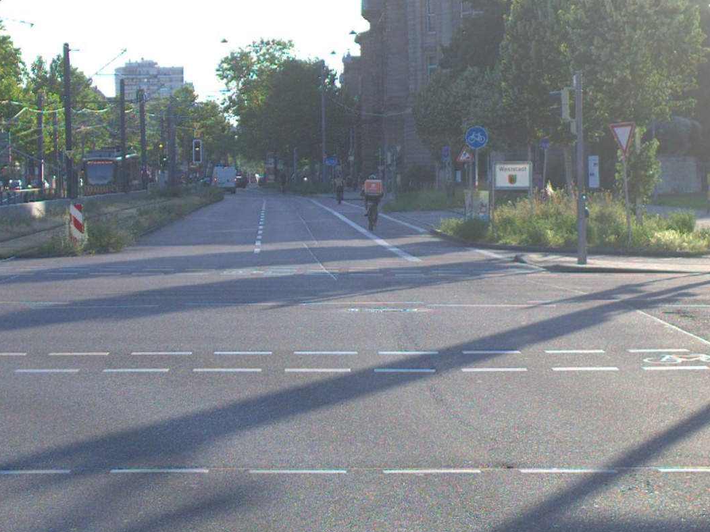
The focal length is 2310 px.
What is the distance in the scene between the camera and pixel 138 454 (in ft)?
42.0

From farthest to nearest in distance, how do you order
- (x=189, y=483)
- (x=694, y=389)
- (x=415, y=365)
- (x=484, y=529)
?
(x=415, y=365), (x=694, y=389), (x=189, y=483), (x=484, y=529)

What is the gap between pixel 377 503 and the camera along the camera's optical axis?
11.0 meters

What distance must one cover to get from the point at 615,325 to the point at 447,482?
39.9ft

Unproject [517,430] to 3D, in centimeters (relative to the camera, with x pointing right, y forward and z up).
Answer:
(98, 1401, -99)

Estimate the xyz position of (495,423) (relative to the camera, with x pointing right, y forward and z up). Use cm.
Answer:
(87, 1446, -97)

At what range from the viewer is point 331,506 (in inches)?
425

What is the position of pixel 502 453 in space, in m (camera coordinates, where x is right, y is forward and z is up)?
(0.83, 13.01, -1.04)

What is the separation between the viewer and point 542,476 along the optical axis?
11962 mm

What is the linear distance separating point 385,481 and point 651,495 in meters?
1.35

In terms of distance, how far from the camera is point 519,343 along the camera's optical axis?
21045mm

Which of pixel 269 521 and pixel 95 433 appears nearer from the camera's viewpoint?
pixel 269 521

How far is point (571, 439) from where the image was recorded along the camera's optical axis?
44.9 ft

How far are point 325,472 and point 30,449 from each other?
190 cm

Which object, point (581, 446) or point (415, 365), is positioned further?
point (415, 365)

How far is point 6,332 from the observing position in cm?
2260

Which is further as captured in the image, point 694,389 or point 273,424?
point 694,389

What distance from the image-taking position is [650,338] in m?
21.6

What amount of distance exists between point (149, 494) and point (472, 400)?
196 inches

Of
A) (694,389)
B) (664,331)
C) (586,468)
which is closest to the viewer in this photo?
(586,468)

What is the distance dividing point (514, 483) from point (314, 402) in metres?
4.36

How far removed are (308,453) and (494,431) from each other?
1.58m

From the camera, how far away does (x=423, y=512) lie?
10.7 meters
